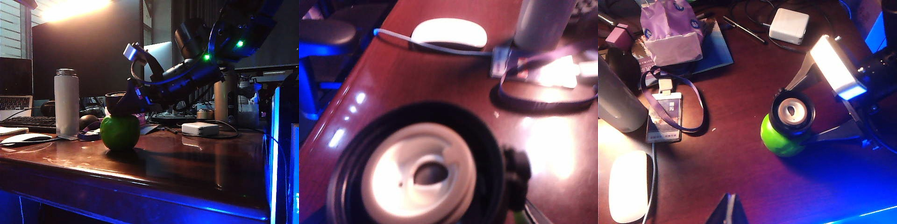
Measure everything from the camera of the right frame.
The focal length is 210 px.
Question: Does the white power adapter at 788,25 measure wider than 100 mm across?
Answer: no

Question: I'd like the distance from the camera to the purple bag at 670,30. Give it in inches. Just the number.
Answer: 15.5

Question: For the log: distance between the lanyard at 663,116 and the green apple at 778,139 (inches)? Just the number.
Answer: 9.0

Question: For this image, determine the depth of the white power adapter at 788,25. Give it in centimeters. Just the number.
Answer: 48.9

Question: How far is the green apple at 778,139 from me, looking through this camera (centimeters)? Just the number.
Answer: 31.3

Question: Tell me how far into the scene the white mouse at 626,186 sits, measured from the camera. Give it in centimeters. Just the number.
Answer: 34.1

